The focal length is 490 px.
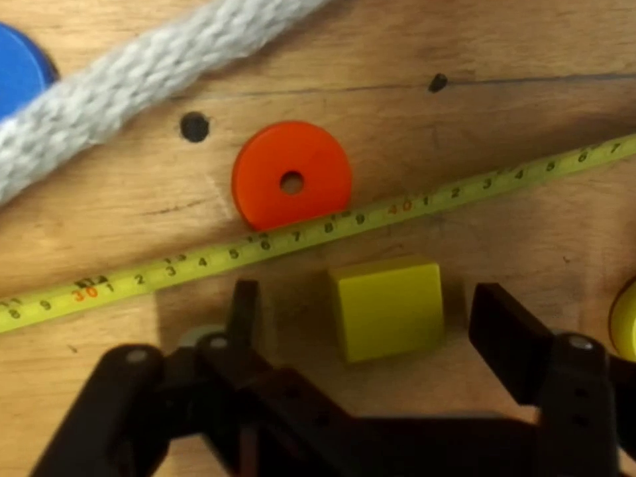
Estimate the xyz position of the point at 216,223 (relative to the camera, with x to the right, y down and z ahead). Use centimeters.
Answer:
(-3.3, -0.5, 15.5)

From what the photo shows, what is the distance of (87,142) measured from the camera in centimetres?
13.0

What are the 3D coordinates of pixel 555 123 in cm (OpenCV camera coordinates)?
(7.6, -3.7, 16.4)

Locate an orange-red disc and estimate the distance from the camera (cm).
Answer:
(267,176), 14.4 cm

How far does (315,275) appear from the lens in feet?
0.534

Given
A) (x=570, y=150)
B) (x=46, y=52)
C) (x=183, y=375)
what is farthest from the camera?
(x=570, y=150)

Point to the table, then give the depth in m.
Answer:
(137, 192), 0.150 m

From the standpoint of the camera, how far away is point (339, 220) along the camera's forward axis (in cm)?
14.8

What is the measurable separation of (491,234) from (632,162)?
52 mm

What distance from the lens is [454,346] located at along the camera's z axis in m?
0.175

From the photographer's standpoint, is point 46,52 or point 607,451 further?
point 46,52

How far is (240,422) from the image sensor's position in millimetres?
98

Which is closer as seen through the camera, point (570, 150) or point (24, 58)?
point (24, 58)

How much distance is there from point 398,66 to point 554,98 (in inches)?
2.05

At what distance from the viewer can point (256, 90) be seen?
0.149 meters

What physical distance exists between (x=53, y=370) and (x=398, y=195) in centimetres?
12.9

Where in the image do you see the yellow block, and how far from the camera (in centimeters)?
(390, 311), 15.0 centimeters

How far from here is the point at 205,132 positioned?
5.87 inches

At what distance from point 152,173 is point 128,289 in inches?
1.45

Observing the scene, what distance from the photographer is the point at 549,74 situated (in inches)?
6.33
